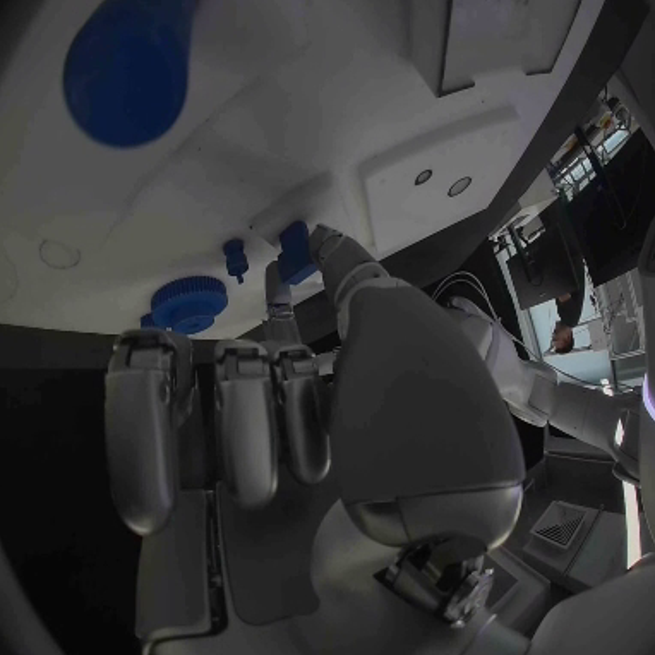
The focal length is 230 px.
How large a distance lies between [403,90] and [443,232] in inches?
8.93

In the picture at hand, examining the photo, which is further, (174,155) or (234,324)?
(234,324)

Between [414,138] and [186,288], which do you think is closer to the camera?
[414,138]

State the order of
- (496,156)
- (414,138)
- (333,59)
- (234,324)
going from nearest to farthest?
(333,59), (414,138), (496,156), (234,324)

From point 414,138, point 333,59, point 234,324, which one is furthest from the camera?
point 234,324

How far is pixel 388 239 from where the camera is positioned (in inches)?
8.37

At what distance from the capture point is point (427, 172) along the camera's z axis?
0.425ft

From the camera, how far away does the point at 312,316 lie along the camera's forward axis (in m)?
0.403

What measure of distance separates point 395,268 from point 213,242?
0.269 metres

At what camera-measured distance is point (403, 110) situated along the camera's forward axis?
8.8cm

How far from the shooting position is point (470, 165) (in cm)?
13.6

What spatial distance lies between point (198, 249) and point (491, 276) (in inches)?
54.26

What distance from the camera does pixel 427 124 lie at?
0.099 meters

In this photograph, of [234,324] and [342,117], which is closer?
[342,117]

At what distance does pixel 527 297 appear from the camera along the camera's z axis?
46.40 inches

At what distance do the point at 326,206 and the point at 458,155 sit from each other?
0.308 feet

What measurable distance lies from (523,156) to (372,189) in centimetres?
19.2

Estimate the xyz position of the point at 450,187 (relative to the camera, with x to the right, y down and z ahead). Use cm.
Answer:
(9.9, -9.0, 15.6)

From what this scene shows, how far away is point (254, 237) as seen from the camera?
0.462ft

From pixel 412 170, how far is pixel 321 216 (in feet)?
0.206

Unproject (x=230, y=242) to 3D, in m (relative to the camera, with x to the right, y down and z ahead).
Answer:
(-0.061, -0.042, 0.133)

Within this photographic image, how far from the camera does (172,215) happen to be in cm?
8.9

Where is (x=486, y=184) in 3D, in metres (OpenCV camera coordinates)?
(0.154, -0.111, 0.174)
